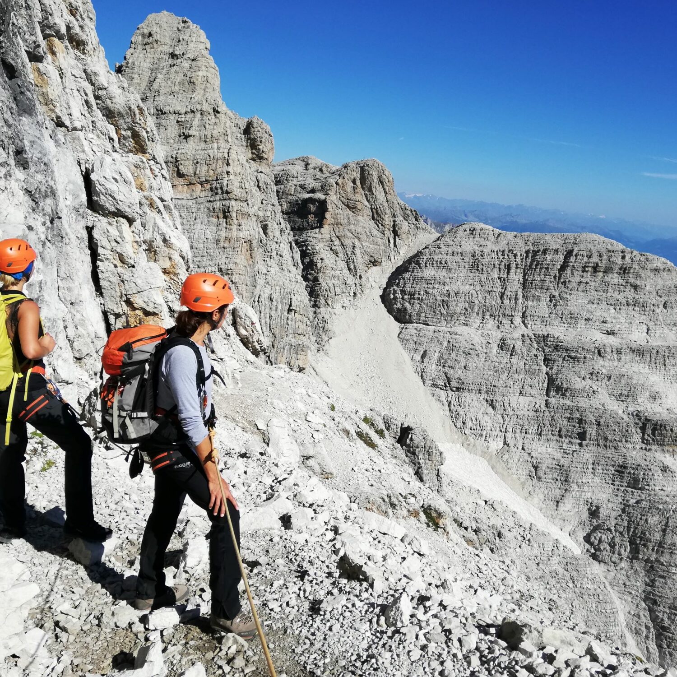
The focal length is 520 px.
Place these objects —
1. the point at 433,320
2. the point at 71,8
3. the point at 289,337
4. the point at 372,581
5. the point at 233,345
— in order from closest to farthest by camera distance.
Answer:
the point at 372,581
the point at 71,8
the point at 233,345
the point at 289,337
the point at 433,320

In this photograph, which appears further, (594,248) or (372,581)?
(594,248)

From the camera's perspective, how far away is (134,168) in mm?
19953

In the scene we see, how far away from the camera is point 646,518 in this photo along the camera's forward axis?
117 ft

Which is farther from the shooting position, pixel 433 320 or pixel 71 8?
pixel 433 320

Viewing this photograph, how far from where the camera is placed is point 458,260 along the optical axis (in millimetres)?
53906

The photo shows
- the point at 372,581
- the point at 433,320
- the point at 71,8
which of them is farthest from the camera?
the point at 433,320

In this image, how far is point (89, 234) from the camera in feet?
50.1

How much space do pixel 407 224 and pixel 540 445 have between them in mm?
31041

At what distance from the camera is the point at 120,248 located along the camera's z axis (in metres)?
15.6

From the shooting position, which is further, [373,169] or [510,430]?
[373,169]

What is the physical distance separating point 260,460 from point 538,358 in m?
40.3

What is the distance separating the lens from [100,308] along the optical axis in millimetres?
14727

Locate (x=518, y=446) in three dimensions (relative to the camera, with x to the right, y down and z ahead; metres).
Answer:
(15.09, 9.03, 43.56)

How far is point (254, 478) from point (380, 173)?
54.8 meters

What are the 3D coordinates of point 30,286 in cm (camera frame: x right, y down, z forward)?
(-633, -106, 1067)

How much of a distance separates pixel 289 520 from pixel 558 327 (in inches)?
1789

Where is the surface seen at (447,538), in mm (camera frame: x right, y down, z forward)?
(3884, 7104, 18422)

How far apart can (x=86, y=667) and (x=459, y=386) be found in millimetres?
45728

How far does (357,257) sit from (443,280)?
10062 millimetres

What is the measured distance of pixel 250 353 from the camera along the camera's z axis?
27.2 metres

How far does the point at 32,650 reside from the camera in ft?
14.6

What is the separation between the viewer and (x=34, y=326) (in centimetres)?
527
